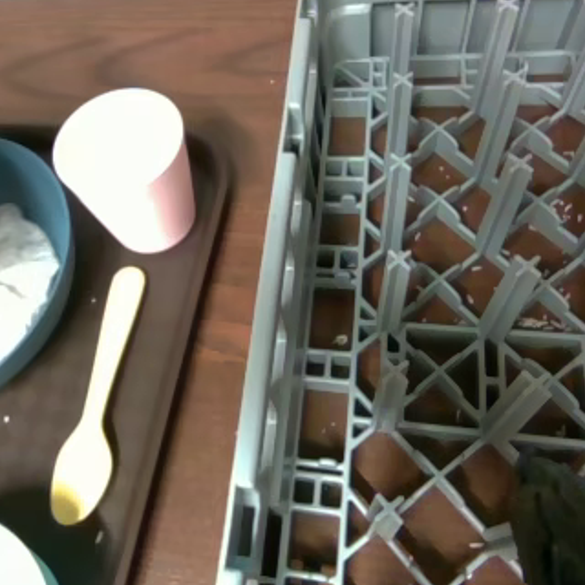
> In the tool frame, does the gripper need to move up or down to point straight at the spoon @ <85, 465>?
It's down.
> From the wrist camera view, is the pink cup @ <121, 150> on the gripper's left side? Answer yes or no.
yes
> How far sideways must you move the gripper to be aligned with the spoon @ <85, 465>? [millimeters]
Roughly 69 mm to the left.
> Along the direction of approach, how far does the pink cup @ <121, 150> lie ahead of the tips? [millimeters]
Around 286 mm to go.
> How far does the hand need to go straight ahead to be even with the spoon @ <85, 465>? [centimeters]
Something like 19.2 cm.
